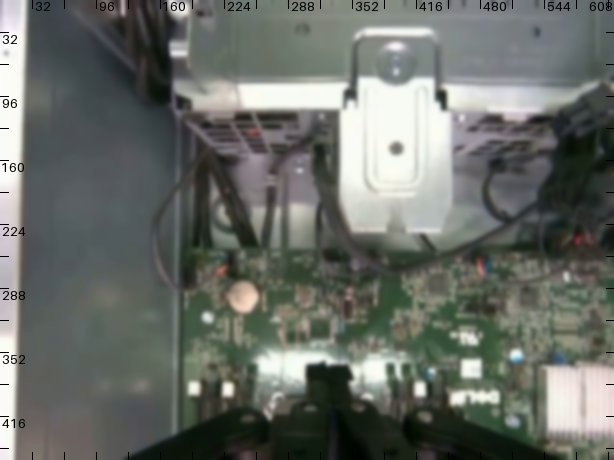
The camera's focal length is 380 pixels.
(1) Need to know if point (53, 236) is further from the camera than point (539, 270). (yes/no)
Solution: No.
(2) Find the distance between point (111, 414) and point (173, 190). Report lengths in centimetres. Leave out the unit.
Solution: 11.8
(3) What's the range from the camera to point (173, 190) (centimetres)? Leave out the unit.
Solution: 21.9
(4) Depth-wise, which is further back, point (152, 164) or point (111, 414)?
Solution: point (152, 164)
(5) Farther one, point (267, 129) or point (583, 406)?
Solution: point (583, 406)
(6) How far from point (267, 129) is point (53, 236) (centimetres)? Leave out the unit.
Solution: 11.3
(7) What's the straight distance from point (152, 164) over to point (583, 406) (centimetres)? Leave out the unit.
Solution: 29.3
